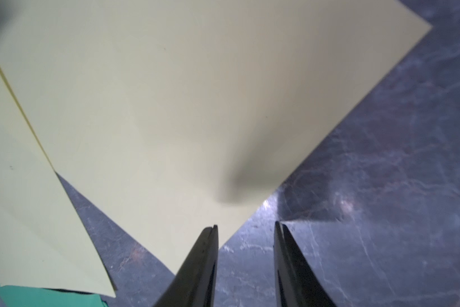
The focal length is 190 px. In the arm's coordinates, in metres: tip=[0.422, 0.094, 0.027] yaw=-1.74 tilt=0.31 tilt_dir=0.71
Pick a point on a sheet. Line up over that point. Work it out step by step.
Sheet: pixel (34, 241)
Where the gripper would land: (250, 220)
Offset right in the image ≈ -0.209 m
Offset up in the image ≈ -0.064 m
Image right, in the arm's axes = (cos(yaw), sin(yaw)) = (cos(-1.74), sin(-1.74)) = (-0.168, -0.986)
Image up, in the arm's axes = (-sin(yaw), cos(yaw)) = (0.986, -0.168)
Move = offset right × image right + offset up × image up = -0.209 × (-0.168, -0.986) + (-0.064) × (0.986, -0.168) = (-0.028, 0.217) m
New position = tip + move = (0.422, 0.094) + (-0.028, 0.217) = (0.394, 0.311) m
Distance to move = √((-0.028)² + 0.217²) = 0.219 m
Lined up already (within 0.02 m)? 0.219 ≥ 0.02, so no
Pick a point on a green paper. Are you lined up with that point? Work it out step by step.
Green paper: pixel (21, 298)
Where the gripper would land: (250, 220)
Offset right in the image ≈ -0.278 m
Offset up in the image ≈ -0.161 m
Image right, in the arm's axes = (cos(yaw), sin(yaw)) = (cos(-1.74), sin(-1.74)) = (-0.168, -0.986)
Image up, in the arm's axes = (-sin(yaw), cos(yaw)) = (0.986, -0.168)
Move = offset right × image right + offset up × image up = -0.278 × (-0.168, -0.986) + (-0.161) × (0.986, -0.168) = (-0.112, 0.301) m
New position = tip + move = (0.422, 0.094) + (-0.112, 0.301) = (0.310, 0.395) m
Distance to move = √((-0.112)² + 0.301²) = 0.321 m
Lined up (within 0.02 m)? 0.321 ≥ 0.02, so no
